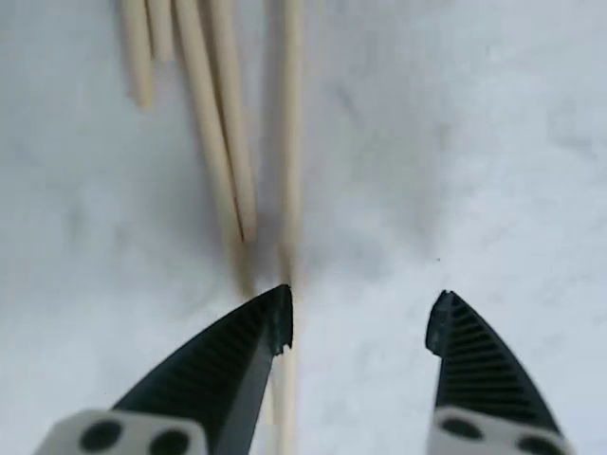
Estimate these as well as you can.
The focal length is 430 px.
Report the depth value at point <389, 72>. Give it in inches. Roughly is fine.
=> Roughly 5 inches
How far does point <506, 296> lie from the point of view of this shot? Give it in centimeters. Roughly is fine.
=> Roughly 17 centimeters
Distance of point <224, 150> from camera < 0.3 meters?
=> Yes
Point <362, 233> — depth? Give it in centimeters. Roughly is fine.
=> Roughly 15 centimeters
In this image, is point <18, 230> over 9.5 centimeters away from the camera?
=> Yes
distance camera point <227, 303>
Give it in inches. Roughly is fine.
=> Roughly 6 inches
